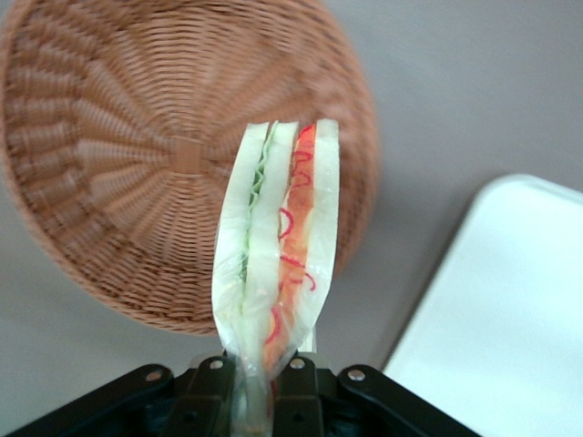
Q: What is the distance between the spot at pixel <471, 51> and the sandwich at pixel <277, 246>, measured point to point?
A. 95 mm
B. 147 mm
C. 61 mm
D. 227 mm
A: D
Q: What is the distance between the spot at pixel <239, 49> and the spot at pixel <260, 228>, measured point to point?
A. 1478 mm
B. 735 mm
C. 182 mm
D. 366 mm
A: C
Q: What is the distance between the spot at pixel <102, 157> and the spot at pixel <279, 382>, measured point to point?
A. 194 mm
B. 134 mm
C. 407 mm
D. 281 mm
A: D
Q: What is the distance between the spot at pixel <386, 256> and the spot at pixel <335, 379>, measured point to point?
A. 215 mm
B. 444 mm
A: A
